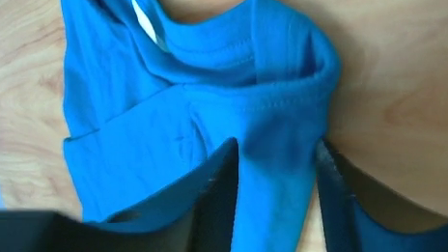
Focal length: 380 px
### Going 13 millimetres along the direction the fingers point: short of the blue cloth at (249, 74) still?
yes

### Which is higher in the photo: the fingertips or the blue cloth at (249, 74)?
the blue cloth at (249, 74)

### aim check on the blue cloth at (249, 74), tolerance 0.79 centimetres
no

